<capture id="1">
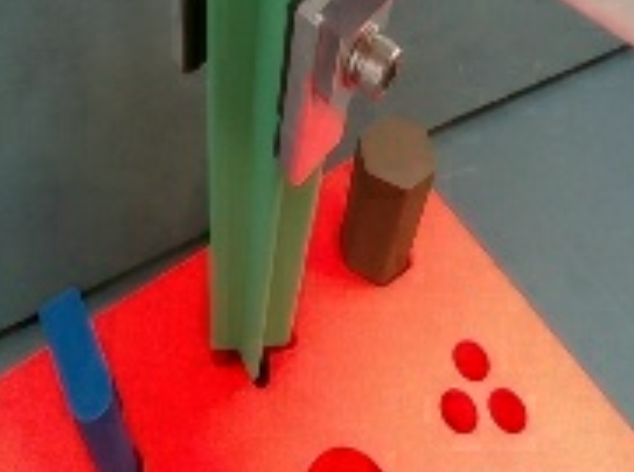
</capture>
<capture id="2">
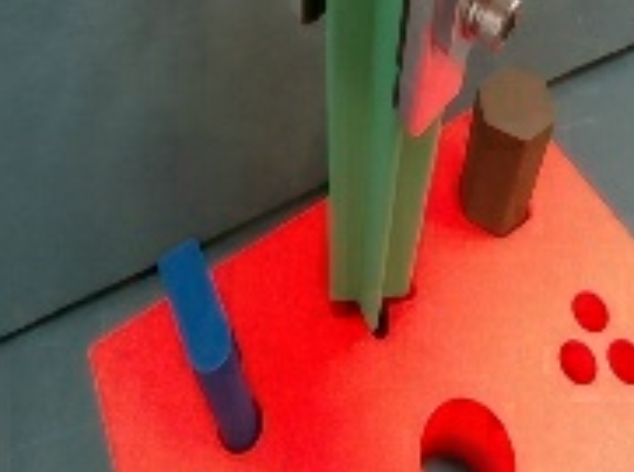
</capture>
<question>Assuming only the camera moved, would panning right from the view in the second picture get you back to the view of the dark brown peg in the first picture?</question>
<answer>Yes.</answer>
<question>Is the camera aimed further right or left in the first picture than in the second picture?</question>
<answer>Right.</answer>
